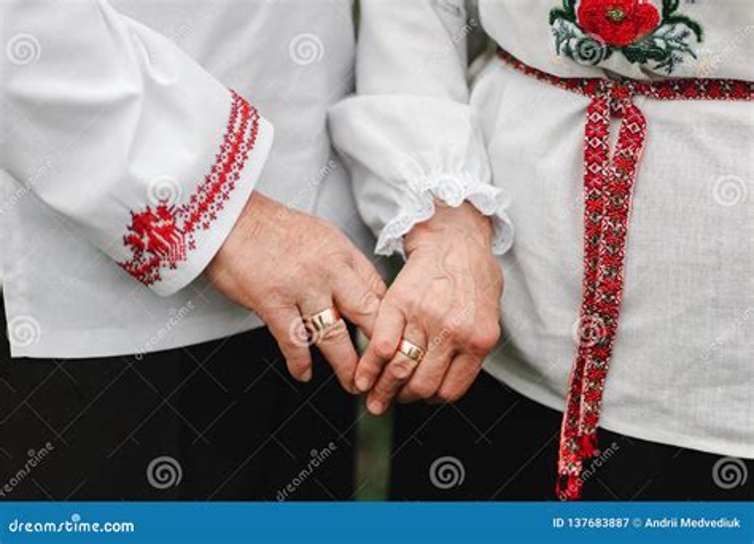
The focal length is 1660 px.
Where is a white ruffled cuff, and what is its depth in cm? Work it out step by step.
Pixel: (454, 199)
Opposite edges: (385, 225), (509, 201)
Size in pixels = √((509 − 385)² + (225 − 201)²) = 126 px
Real size ≈ 9.6 cm
Depth = focal length × real size / size in pixels = 1660 × 9.6 / 126 = 126.5 cm
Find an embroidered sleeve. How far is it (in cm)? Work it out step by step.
Pixel: (196, 210)
Opposite edges: (142, 282), (261, 118)
Size in pixels = √((261 − 142)² + (282 − 118)²) = 203 px
Real size ≈ 14.8 cm
Depth = focal length × real size / size in pixels = 1660 × 14.8 / 203 = 121.0 cm
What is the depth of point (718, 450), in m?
1.231
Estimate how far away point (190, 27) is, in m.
1.240
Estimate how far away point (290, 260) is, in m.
1.235
